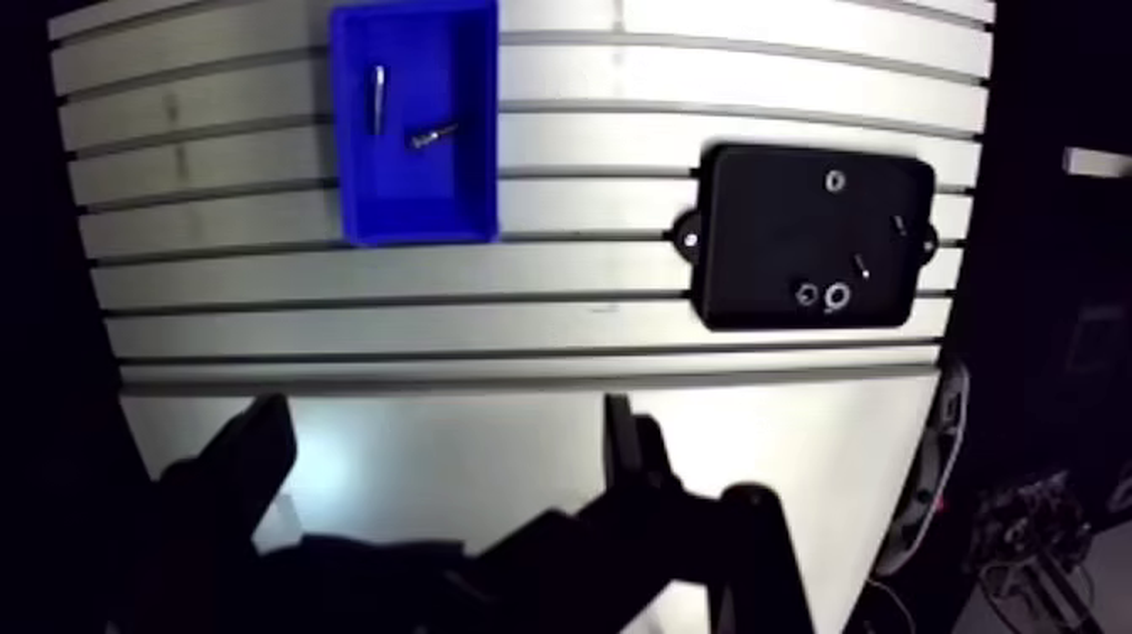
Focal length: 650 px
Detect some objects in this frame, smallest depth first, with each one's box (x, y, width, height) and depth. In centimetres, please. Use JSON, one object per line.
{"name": "blue plastic bin", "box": [330, 0, 169, 244], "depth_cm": 42.5}
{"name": "small metal screw", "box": [795, 282, 25, 25], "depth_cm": 51.0}
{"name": "small metal screw", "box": [824, 282, 28, 32], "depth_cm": 51.5}

